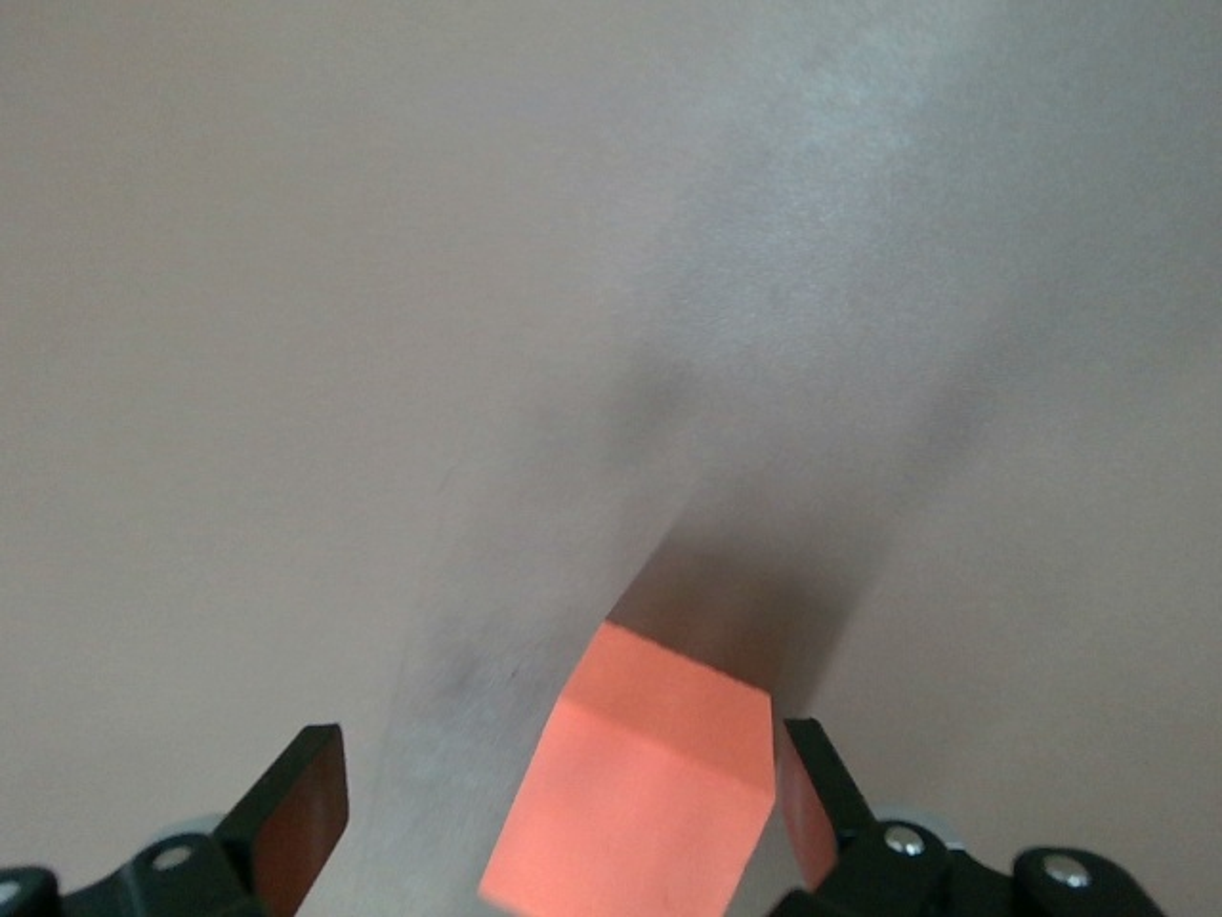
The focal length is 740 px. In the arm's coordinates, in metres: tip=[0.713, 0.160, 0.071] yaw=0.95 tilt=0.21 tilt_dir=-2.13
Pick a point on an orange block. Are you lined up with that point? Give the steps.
Orange block: at (642, 803)
Going straight down, the gripper lands at: (629, 615)
Offset right in the image ≈ 0.014 m
Offset up in the image ≈ -0.025 m
Image right, in the arm's axes = (cos(yaw), sin(yaw)) = (cos(0.95), sin(0.95)) = (0.582, 0.813)
Image up, in the arm's axes = (-sin(yaw), cos(yaw)) = (-0.813, 0.582)
Move = offset right × image right + offset up × image up = 0.014 × (0.582, 0.813) + (-0.025) × (-0.813, 0.582) = (0.028, -0.003) m
New position = tip + move = (0.713, 0.160) + (0.028, -0.003) = (0.741, 0.157) m
Length of the move = √(0.028² + (-0.003)²) = 0.028 m
Lined up (within 0.02 m)? 0.028 ≥ 0.02, so no
